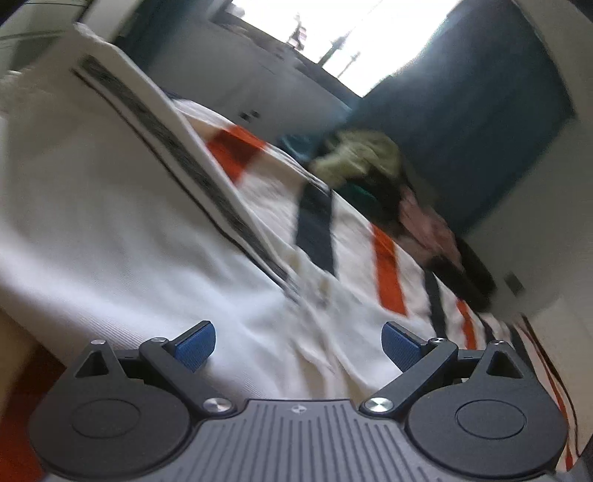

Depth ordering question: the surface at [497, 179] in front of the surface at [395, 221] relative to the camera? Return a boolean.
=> False
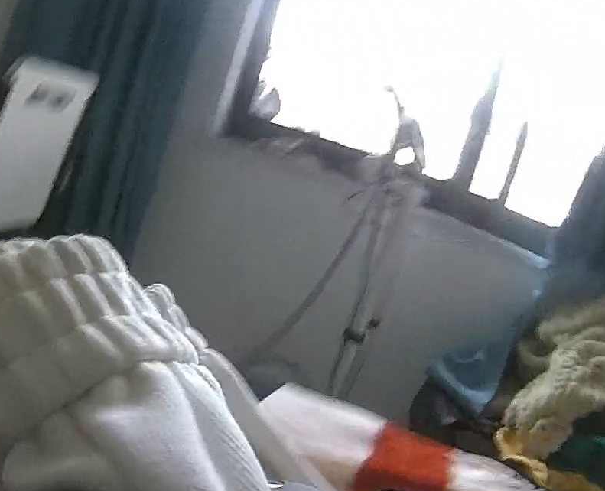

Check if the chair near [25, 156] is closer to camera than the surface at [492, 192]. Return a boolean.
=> True
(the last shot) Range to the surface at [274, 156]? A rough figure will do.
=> 1.7 m
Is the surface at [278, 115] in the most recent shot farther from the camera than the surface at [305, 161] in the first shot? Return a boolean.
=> True
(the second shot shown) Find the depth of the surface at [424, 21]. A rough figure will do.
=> 1.8 m
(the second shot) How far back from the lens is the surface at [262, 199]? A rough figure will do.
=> 1.7 m
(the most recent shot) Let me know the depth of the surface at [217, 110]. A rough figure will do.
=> 1.7 m
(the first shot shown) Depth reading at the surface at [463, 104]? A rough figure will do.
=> 1.4 m
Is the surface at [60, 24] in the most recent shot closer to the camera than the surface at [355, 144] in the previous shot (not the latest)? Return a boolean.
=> False
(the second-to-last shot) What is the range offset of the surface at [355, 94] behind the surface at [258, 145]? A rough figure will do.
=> 1.0 m
